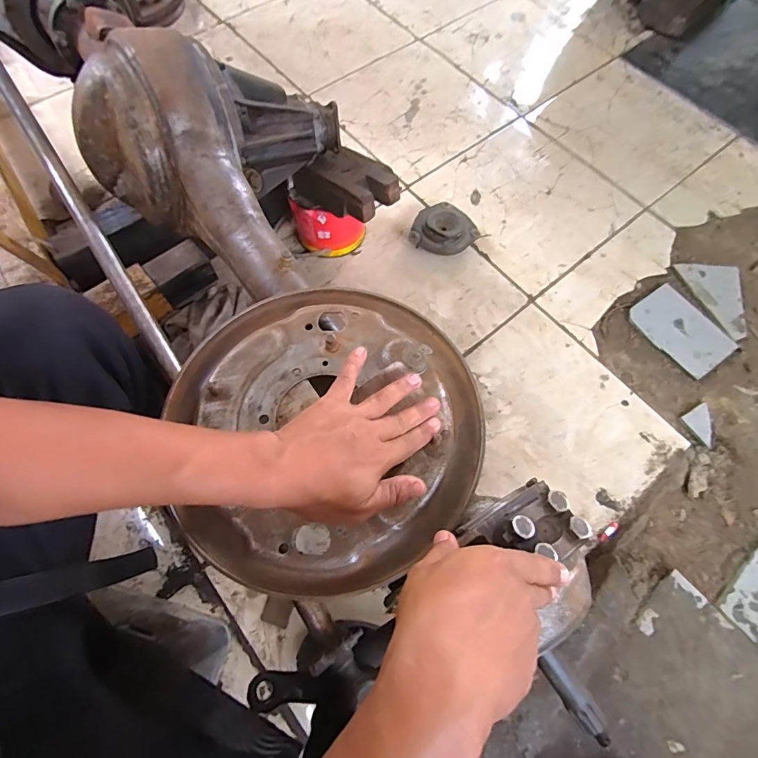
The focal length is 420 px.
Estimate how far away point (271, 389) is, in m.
0.394
